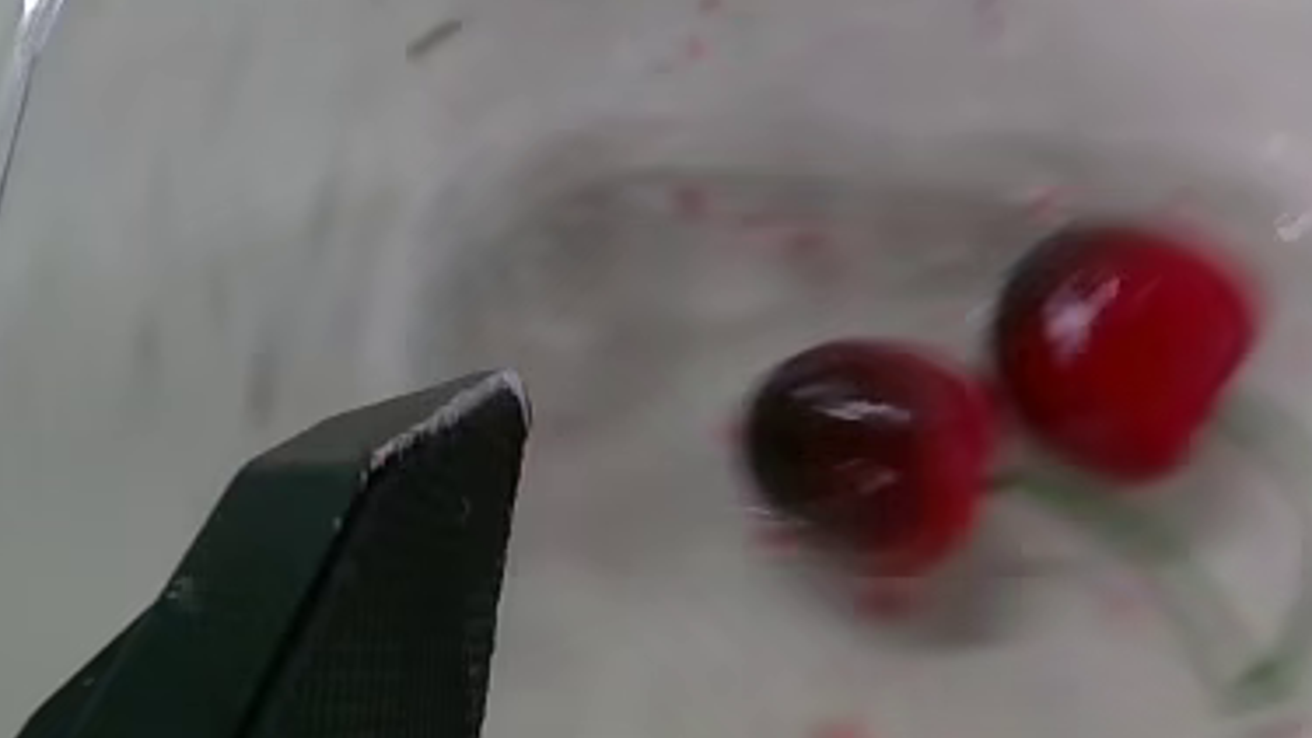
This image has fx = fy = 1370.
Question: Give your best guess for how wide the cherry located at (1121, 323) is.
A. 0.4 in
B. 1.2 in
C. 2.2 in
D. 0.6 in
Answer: B.

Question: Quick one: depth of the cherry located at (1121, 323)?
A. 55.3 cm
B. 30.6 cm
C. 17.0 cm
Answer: C.

